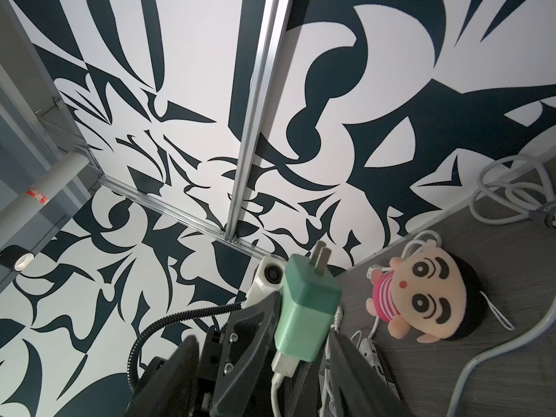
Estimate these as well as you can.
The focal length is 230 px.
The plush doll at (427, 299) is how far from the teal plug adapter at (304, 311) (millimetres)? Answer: Around 266 millimeters, point to point.
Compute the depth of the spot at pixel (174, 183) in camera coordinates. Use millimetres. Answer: It's roughly 736 millimeters from the lens.
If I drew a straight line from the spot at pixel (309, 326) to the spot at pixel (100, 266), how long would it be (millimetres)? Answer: Roughly 861 millimeters.
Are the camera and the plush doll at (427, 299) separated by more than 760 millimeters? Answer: No.
